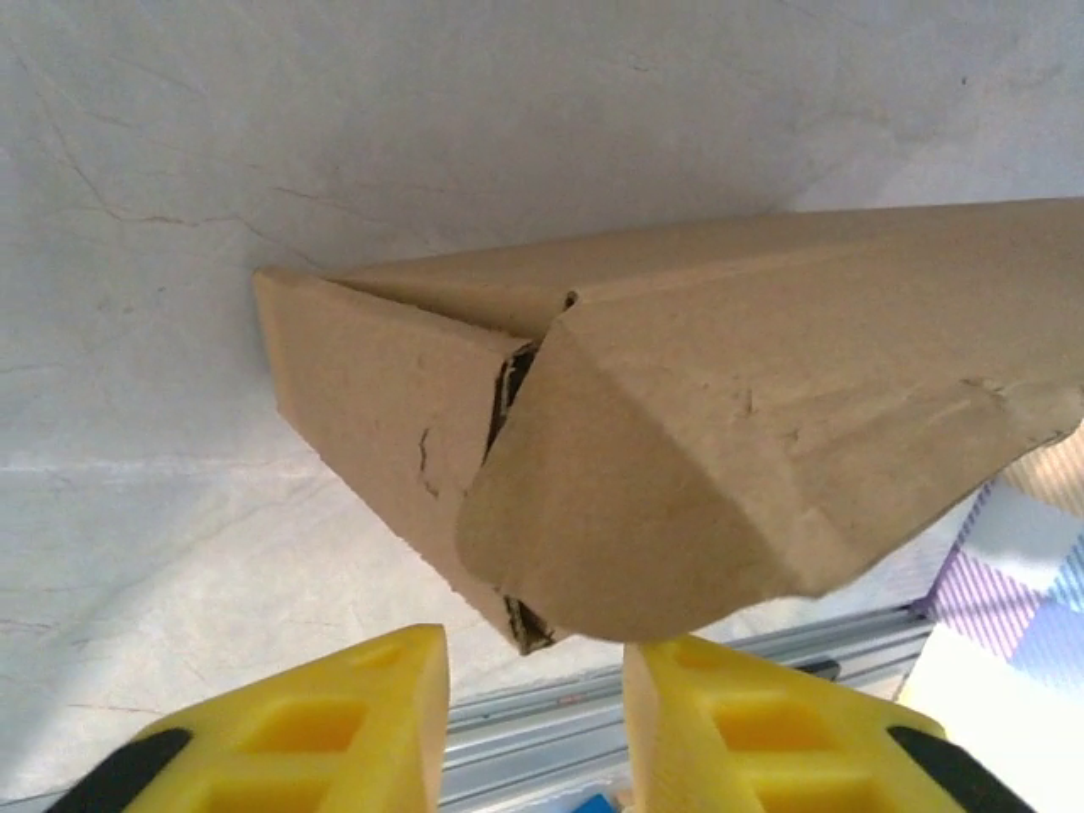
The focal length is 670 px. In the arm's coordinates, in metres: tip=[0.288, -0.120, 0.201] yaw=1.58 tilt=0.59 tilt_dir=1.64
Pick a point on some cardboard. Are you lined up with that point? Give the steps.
Cardboard: at (637, 436)
Spot straight below the gripper: (241, 332)
Error right in the picture: about 0.010 m
Error up in the picture: about 0.035 m (as if seen from straight overhead; perspective puts the point's pixel below the landing spot)
Picture right, in the arm's axes = (cos(yaw), sin(yaw)) = (cos(1.58), sin(1.58)) = (-0.009, 1.000)
Picture up, in the arm's axes = (-sin(yaw), cos(yaw)) = (-1.000, -0.009)
Move = error right * picture right + error up * picture up = 0.010 * (-0.009, 1.000) + 0.035 * (-1.000, -0.009) = (-0.035, 0.010) m
New position = tip + move = (0.288, -0.120) + (-0.035, 0.010) = (0.253, -0.110) m
Distance to move = sqrt((-0.035)^2 + 0.010^2) = 0.036 m
Lined up (within 0.02 m)? 0.036 >= 0.02, so no
